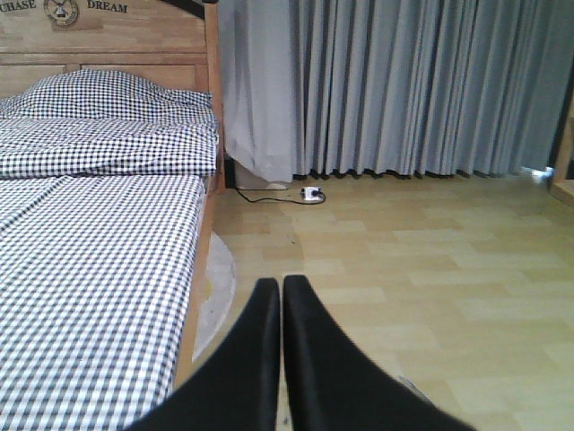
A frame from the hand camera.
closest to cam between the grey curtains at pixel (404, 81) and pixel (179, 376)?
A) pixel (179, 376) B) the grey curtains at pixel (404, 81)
A
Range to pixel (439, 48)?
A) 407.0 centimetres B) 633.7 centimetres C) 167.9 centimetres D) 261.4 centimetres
D
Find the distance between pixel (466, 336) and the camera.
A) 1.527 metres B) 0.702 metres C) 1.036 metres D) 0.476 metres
A
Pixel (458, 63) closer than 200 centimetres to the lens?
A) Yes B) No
B
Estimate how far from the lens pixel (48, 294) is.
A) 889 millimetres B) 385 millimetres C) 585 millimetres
A
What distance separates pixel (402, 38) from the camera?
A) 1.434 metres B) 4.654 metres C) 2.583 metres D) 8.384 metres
C
